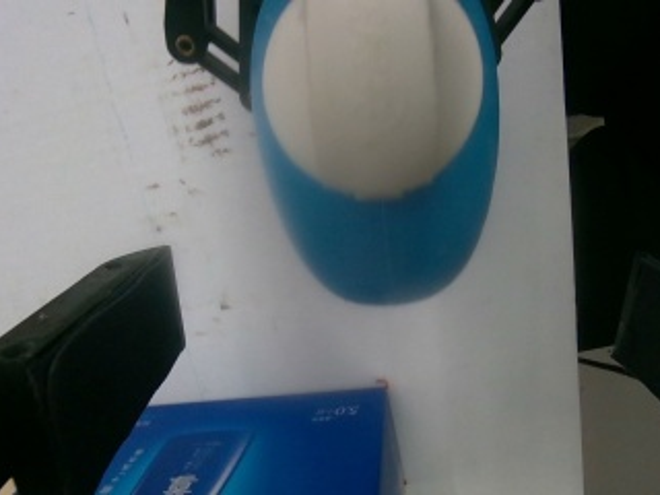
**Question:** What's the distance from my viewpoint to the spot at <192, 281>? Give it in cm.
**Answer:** 35.0 cm.

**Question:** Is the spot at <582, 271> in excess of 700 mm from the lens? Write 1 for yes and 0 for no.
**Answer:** 0

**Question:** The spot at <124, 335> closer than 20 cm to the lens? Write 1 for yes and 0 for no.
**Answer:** 1

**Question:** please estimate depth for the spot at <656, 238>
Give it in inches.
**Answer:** 14.4 in.

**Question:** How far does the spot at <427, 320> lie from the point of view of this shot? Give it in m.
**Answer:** 0.330 m.

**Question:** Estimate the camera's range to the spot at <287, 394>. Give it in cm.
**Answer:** 36.3 cm.

